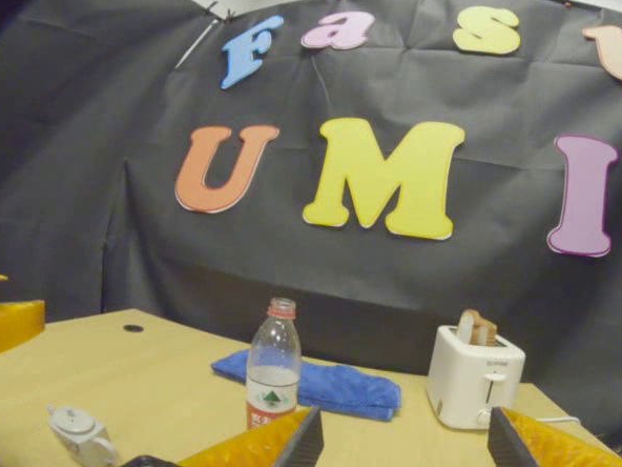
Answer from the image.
How far back from the lens is the bottle @ (272, 366) (millimeters)?

342

What distance separates point (314, 417) from the camera (millimeters)?

131

How long would a straight line from point (480, 320) to the bottle @ (272, 366) be (millimeters)?

390

Which one is closer up, point (480, 320) or point (468, 362)?

point (468, 362)

Give me the depth of point (599, 464). Report lengths in millimeters.

51

Point (287, 272) — depth (millimeters)?

829

